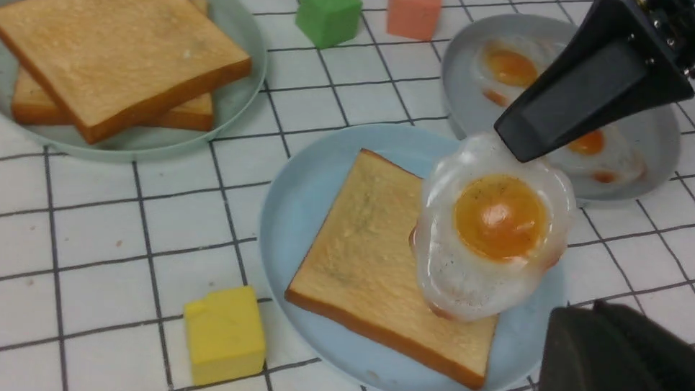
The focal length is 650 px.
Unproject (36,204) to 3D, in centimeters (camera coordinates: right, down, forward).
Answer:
(-18.2, 0.5, 38.1)

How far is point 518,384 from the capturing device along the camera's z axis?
0.381 m

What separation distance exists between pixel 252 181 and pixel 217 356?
138mm

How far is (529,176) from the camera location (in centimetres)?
30.3

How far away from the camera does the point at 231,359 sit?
32.3 centimetres

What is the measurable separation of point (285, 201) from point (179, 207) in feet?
0.216

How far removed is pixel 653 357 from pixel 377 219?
308mm

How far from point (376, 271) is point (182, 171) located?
143 millimetres

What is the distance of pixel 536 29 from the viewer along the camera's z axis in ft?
1.894

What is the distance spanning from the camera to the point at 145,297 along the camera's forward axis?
361mm

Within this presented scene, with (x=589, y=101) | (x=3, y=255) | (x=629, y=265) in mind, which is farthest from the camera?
(x=629, y=265)

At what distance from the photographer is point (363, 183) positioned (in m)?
0.419

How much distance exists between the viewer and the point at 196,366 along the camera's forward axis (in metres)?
0.320

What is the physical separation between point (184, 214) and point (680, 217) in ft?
1.217

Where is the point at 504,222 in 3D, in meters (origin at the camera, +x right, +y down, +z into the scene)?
(0.073, 0.013, 0.305)

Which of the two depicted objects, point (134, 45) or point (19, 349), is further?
point (134, 45)

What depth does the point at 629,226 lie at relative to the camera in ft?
1.591

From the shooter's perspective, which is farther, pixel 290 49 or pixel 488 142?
pixel 290 49

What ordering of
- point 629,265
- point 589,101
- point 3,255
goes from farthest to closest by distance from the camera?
point 629,265
point 3,255
point 589,101

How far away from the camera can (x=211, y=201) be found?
409mm

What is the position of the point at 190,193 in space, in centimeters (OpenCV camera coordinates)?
(-9.9, -0.1, 41.0)

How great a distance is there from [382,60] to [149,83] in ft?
0.645
